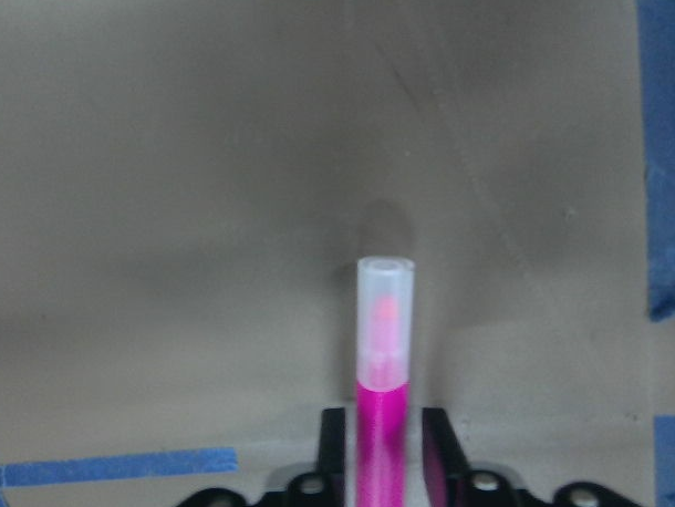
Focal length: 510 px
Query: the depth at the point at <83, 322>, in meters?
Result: 0.171 m
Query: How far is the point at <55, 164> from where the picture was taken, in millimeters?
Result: 156 mm
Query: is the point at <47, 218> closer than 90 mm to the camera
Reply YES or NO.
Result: NO
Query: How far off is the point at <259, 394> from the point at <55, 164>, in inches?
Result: 3.8 in
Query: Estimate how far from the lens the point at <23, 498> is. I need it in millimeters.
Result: 199 mm
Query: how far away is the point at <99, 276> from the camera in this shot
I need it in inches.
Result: 6.5 in
